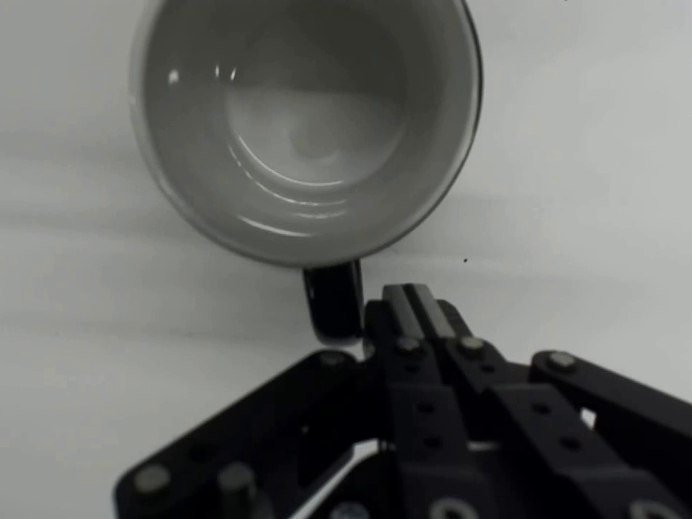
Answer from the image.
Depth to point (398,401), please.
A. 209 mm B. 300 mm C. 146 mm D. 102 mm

D

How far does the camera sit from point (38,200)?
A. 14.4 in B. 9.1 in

B

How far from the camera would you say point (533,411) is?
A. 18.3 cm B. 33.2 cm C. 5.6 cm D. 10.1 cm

D

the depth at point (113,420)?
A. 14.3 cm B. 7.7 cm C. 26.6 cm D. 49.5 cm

C

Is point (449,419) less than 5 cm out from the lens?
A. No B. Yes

A

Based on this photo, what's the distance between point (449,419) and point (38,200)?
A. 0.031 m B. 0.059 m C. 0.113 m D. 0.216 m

D

